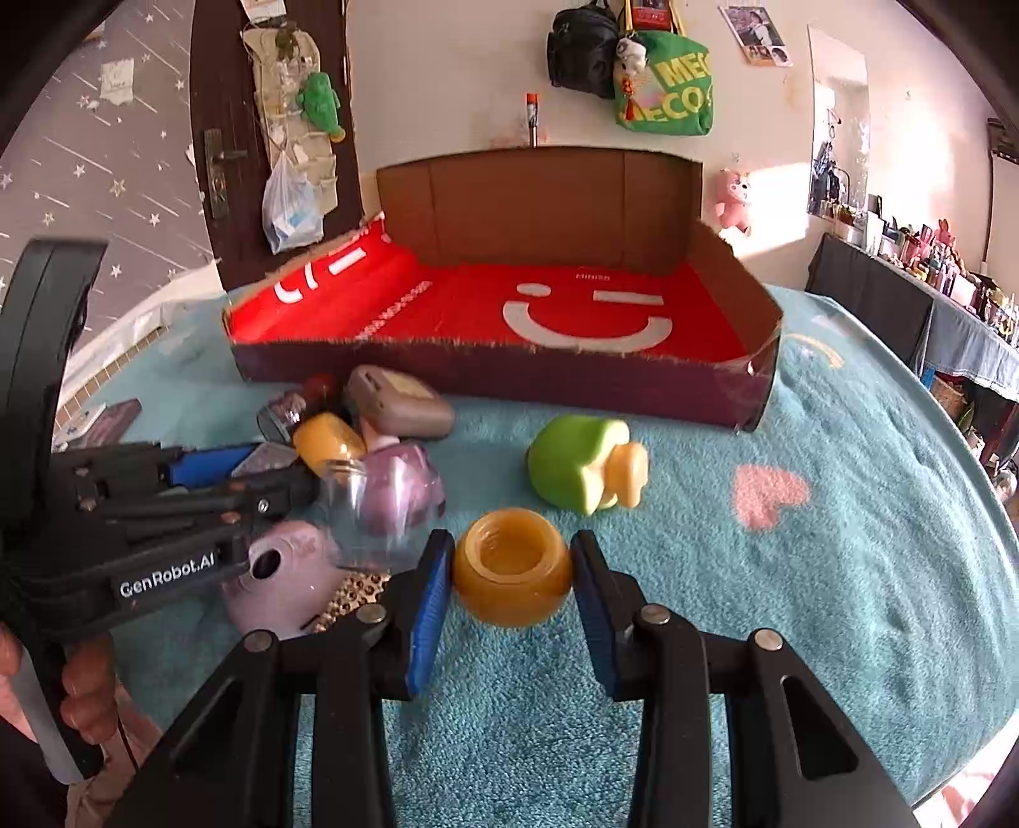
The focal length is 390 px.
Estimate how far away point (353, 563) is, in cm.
12.8
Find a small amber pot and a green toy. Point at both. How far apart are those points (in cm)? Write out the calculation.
Small amber pot: pixel (513, 573), depth ≈ 10.8 cm
Green toy: pixel (583, 464), depth ≈ 14.2 cm
Gap across the image ≈ 3.9 cm
Depth gap = 14.2 - 10.8 = 3.4 cm
Distance = √(gap across the image² + depth gap²) = √(3.9² + 3.4²) = 5.2 cm
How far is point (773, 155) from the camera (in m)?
0.871
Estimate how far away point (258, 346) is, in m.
0.222
